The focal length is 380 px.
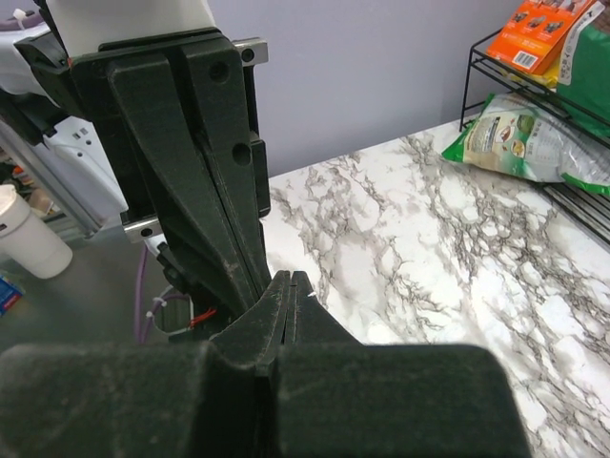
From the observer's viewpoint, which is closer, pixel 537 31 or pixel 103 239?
pixel 537 31

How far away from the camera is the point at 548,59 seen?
530 mm

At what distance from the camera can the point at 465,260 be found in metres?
0.56

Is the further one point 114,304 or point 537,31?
point 114,304

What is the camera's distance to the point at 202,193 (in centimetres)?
15.1

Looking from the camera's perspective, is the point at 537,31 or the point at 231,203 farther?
the point at 537,31

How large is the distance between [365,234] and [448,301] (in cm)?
17.4

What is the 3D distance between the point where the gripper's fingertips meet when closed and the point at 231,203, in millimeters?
41

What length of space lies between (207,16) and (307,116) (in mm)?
597

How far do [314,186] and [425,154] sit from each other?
0.23m

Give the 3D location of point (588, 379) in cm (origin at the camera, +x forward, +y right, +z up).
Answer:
(42.2, 32.1, -16.9)

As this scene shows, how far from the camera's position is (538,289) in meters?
0.50

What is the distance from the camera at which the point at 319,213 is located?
68.2 centimetres

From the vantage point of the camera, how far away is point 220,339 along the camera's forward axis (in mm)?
82

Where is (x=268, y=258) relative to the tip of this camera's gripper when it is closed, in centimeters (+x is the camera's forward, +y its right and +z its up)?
(48.6, -6.0, -2.6)

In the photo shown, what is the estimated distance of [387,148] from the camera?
76.9 centimetres

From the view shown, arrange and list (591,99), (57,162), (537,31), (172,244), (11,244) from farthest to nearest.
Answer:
(57,162) > (11,244) > (537,31) > (591,99) > (172,244)

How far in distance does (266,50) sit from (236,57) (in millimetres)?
29

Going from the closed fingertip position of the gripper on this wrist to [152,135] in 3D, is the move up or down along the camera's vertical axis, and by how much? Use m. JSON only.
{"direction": "up", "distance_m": 0.056}

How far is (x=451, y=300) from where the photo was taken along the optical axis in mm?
519

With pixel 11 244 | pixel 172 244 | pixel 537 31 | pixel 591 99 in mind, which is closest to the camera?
pixel 172 244

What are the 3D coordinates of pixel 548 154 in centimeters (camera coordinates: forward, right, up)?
(55.7, 36.3, 11.6)

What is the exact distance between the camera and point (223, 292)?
0.579ft

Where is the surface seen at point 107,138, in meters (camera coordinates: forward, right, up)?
(0.155, -0.084, 0.039)

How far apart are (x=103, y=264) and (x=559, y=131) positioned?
0.80 m

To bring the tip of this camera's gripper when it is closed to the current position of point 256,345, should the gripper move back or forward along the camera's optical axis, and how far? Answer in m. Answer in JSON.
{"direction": "back", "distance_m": 0.071}

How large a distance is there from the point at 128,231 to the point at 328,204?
521mm
